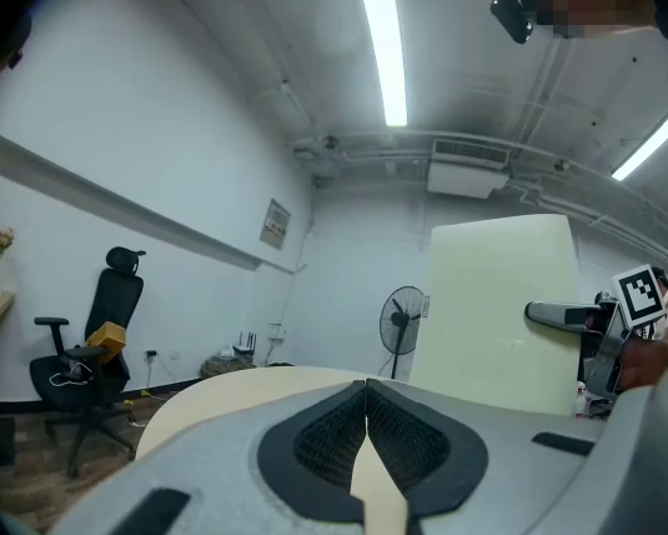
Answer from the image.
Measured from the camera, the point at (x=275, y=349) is 2.56 m away.
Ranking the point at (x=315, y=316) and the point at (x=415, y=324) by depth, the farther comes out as the point at (x=315, y=316).
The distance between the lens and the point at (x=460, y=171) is 1.86 m.
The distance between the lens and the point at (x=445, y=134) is 1.57 m.
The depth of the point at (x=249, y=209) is 1.98 m.
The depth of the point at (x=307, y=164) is 2.74 m.
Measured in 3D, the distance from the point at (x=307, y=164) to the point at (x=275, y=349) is 2.77 m.
